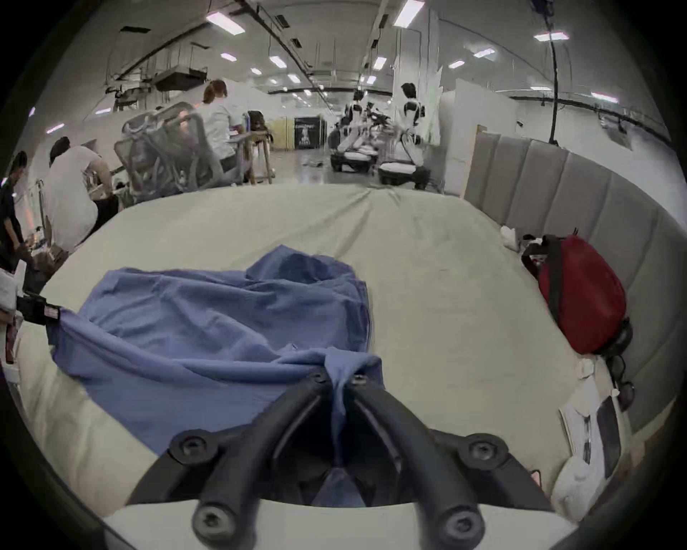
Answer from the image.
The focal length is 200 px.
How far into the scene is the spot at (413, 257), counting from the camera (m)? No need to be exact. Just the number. 0.39
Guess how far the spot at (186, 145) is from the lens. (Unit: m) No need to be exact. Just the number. 0.82
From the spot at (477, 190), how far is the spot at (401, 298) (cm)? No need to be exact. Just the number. 75
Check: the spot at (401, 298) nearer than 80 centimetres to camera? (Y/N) Y
